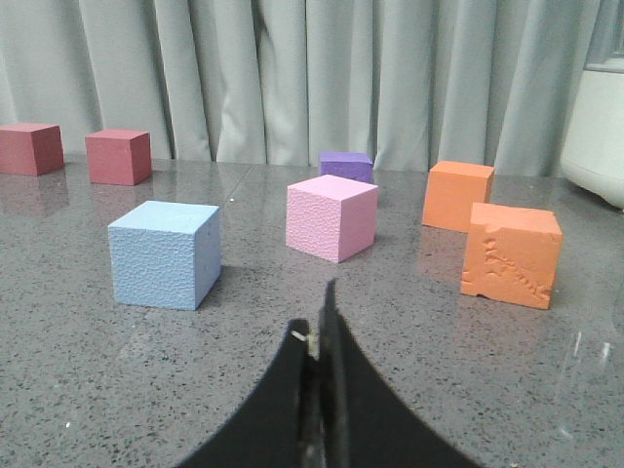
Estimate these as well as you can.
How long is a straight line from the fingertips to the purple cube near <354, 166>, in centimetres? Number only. 44.3
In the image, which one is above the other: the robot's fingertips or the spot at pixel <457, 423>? the robot's fingertips
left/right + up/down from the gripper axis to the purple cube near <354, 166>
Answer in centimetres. right by 4.5, down by 6.1
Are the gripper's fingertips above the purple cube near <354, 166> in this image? no
